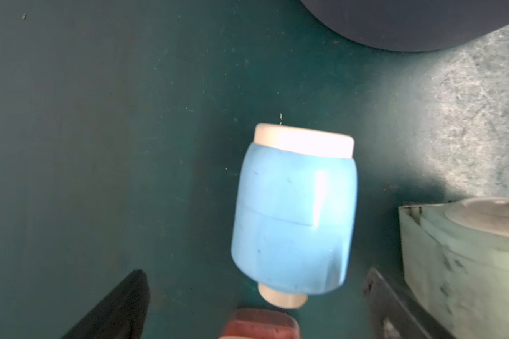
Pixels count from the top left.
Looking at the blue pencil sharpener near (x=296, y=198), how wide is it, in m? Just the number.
0.054
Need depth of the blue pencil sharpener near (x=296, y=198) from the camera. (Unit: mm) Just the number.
109
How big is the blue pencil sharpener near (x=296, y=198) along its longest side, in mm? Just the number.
81
